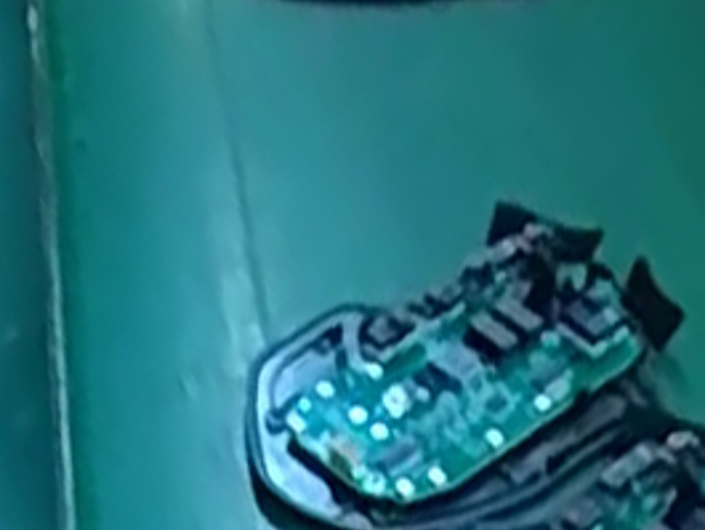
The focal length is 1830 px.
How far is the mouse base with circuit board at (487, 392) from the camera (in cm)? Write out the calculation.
Edges: (265, 495), (647, 259)
True span ≈ 10.7 cm
Span in pixels = √((647 − 265)² + (495 − 259)²) = 449 px
Distance = focal length × true span / span in pixels = 1830 × 10.7 / 449 = 43.6 cm
